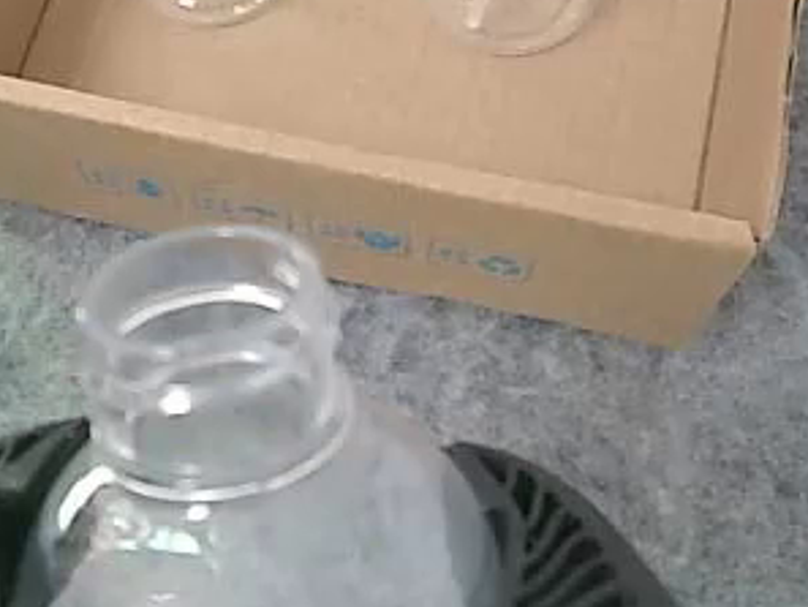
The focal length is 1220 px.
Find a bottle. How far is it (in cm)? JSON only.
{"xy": [257, 578], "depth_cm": 11.0}
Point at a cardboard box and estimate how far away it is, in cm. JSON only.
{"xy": [9, 25], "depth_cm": 27.4}
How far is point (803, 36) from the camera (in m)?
0.28
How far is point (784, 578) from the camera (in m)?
0.23
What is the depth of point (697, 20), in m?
0.28
